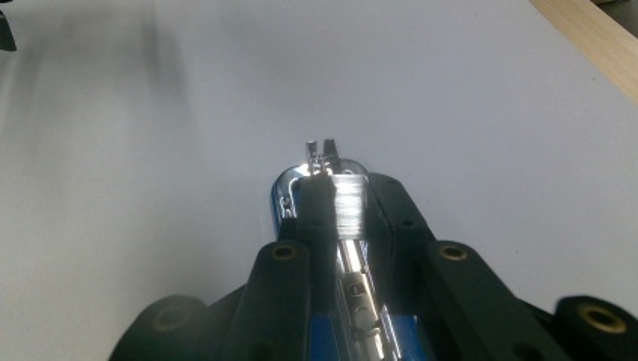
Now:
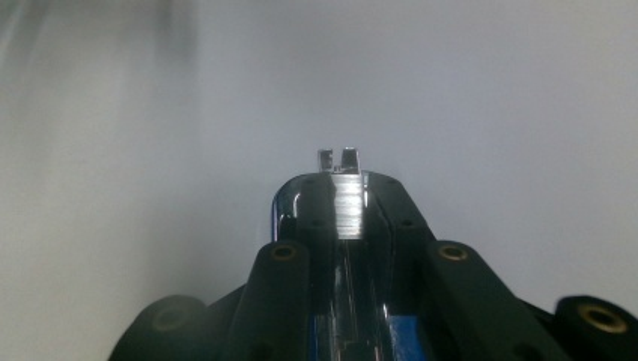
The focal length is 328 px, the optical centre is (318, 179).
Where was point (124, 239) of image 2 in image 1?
[149, 235]
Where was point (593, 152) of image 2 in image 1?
[510, 127]
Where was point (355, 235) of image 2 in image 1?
moved
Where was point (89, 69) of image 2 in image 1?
[92, 103]
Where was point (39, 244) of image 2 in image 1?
[76, 248]
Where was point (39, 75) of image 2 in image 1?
[47, 112]
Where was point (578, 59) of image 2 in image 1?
[492, 59]
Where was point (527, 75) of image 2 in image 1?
[455, 75]
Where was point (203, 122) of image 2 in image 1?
[202, 136]
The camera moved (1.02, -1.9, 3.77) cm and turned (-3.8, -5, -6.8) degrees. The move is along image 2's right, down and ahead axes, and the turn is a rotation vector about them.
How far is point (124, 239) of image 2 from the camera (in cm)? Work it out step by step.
In image 1: (149, 235)
Lens distortion: small
Without the rotation = (149, 235) rotated by (3.8, 5, 6.8) degrees = (181, 193)
Shift in x = 181 - 124 = 57 px
Pixels from centre = 181 - 318 = -137 px
Depth = (focal length * move right - pixels from centre * move ahead) / shift = (328 * 1.02 - (-137) * 3.77) / 57 = (334.56 - (-516.49)) / 57 = 851.05 / 57 = 14.9 cm
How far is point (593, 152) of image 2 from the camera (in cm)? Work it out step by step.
In image 1: (510, 127)
Lens distortion: small
Without the rotation = (510, 127) rotated by (3.8, 5, 6.8) degrees = (560, 127)
Shift in x = 560 - 593 = -33 px
Pixels from centre = 560 - 318 = 242 px
Depth = (focal length * move right - pixels from centre * move ahead) / shift = (328 * 1.02 - 242 * 3.77) / (-33) = (334.56 - 912.34) / (-33) = -577.78 / (-33) = 17.5 cm
